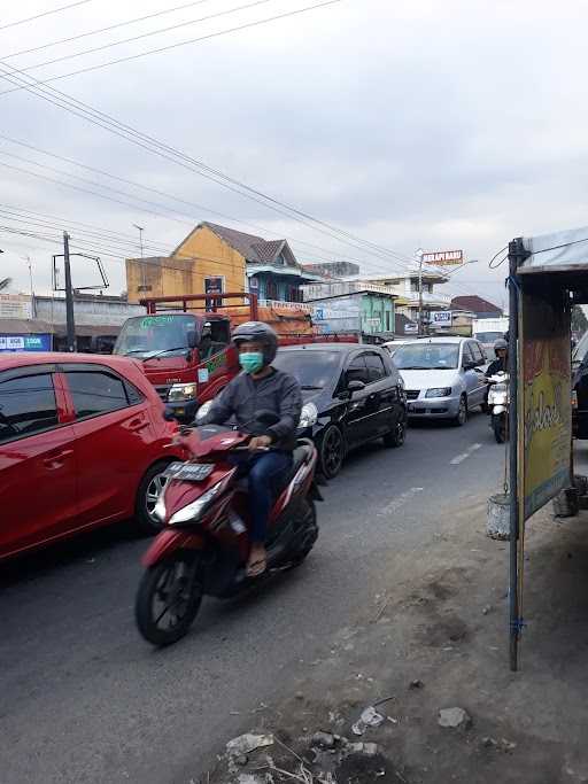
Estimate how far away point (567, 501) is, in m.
5.89
